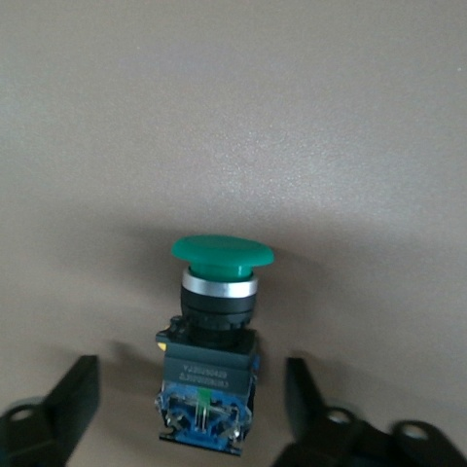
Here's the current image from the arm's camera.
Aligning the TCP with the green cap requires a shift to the right.
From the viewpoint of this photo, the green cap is 13.3 centimeters away.
